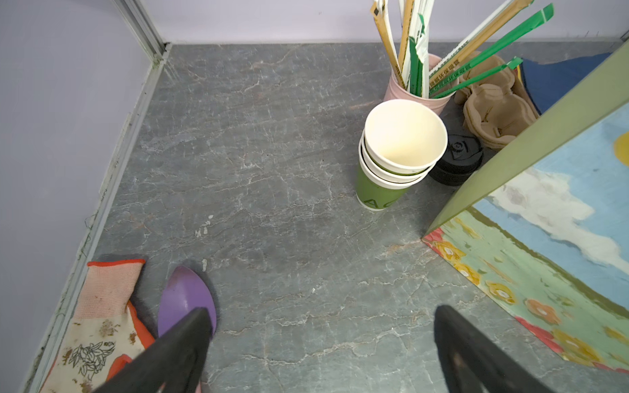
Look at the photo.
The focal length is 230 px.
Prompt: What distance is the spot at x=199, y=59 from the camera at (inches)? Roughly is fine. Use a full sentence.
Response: The spot at x=199, y=59 is at a depth of 20 in.

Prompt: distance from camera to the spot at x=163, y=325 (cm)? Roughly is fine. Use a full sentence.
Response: From where the picture was taken, the spot at x=163, y=325 is about 29 cm away.

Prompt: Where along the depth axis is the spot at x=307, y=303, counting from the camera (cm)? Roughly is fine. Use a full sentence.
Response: The spot at x=307, y=303 is at a depth of 31 cm.

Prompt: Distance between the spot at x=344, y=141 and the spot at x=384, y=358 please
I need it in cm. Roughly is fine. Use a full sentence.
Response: From the spot at x=344, y=141 to the spot at x=384, y=358 it is 32 cm.

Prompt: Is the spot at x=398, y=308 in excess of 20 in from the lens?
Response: No.

